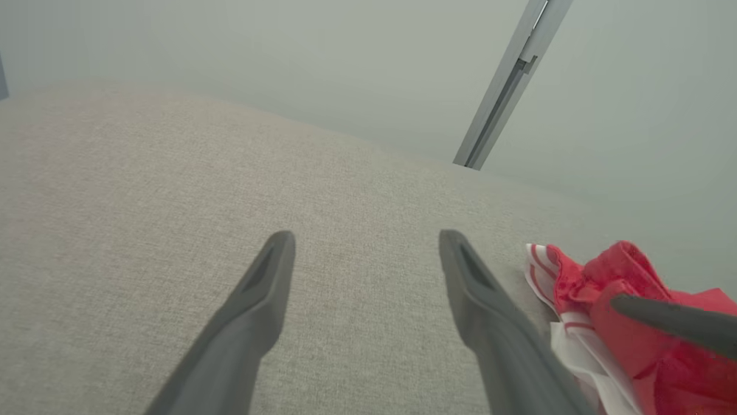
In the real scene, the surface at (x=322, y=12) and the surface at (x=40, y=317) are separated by 25 inches, point to point.
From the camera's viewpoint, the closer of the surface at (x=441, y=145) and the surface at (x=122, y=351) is the surface at (x=122, y=351).
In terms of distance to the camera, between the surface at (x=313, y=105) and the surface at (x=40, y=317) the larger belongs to the surface at (x=313, y=105).
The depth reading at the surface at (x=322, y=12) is 25 inches.
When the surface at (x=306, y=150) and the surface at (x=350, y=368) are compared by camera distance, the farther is the surface at (x=306, y=150).
